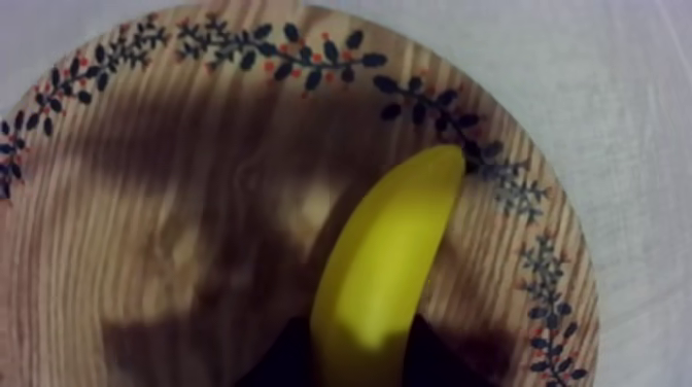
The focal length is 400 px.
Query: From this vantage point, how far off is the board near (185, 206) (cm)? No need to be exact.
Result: 16 cm.
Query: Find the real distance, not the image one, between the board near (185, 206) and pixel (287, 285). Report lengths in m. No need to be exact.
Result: 0.05 m.
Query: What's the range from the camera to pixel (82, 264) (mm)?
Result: 158 mm.
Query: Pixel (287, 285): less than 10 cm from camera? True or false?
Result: False.
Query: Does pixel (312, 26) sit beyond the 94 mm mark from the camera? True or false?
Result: True.
